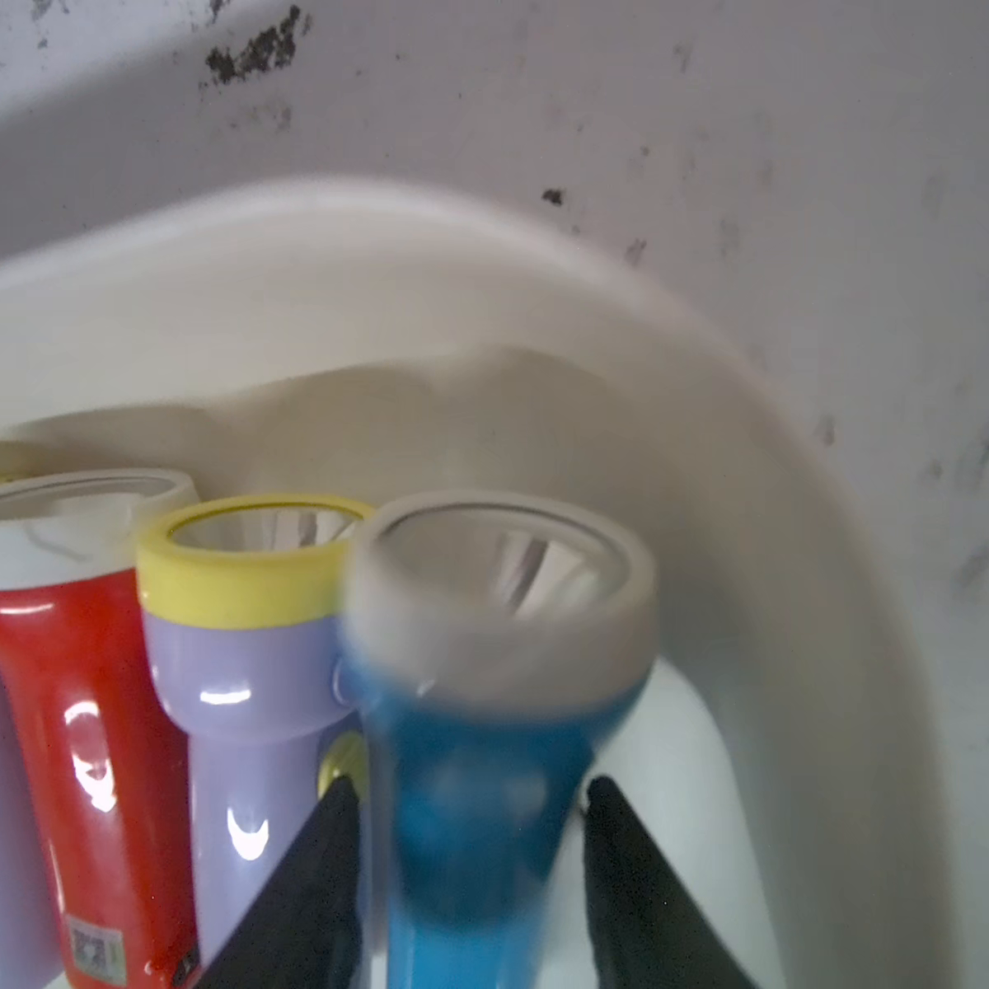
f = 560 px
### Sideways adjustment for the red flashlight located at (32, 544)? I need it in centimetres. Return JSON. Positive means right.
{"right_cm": -7.9}

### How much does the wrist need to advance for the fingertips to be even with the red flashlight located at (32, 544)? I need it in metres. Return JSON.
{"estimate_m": 0.021}

